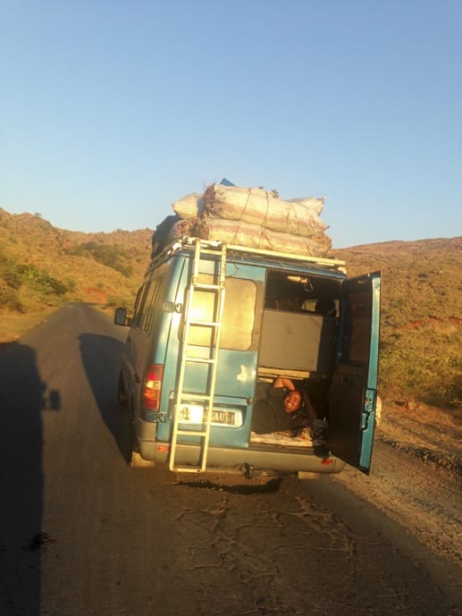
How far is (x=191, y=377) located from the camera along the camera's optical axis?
5121 mm

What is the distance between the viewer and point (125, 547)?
13.8 feet

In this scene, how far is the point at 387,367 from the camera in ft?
46.9

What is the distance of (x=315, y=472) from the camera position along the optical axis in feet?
18.4

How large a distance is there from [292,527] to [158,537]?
4.07ft

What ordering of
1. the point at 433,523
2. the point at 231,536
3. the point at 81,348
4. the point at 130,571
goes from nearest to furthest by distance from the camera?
the point at 130,571
the point at 231,536
the point at 433,523
the point at 81,348

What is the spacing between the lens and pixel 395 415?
36.8ft

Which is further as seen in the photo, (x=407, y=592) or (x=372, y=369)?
(x=372, y=369)

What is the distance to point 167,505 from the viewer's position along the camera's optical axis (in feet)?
17.0

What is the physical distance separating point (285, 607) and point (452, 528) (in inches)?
98.6

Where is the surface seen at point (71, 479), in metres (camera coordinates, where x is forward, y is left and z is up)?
(5.64, 1.61, -1.74)

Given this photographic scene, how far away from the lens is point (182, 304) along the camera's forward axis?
5082 mm

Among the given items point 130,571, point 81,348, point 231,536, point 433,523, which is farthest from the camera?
point 81,348

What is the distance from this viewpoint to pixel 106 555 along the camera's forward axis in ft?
13.2

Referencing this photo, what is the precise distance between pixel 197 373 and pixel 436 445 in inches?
209

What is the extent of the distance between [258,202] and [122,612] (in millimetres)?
4469

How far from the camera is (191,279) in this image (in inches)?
197

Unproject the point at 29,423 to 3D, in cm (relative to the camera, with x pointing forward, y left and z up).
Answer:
(779, 281, -161)

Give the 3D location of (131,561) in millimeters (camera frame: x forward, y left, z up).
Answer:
(3982, 709, -1807)

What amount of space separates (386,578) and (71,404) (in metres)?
6.45

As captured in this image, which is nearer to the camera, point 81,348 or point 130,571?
point 130,571

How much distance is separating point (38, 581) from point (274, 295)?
14.3ft

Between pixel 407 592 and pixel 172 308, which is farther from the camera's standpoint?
pixel 172 308
